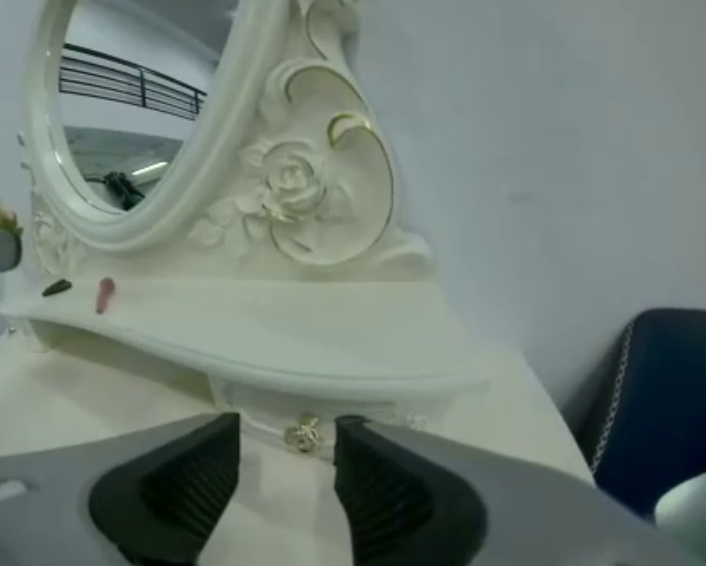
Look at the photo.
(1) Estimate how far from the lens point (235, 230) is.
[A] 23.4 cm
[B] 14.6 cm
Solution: [A]
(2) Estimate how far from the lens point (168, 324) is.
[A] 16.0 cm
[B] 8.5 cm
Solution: [A]
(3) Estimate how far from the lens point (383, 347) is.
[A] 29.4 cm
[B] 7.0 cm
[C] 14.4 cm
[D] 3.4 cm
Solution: [C]
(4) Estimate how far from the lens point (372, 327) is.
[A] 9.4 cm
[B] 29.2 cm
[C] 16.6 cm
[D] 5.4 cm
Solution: [C]
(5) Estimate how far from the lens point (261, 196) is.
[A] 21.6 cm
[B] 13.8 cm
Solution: [A]
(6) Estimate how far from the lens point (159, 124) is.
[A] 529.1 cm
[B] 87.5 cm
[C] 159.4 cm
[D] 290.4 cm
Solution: [D]
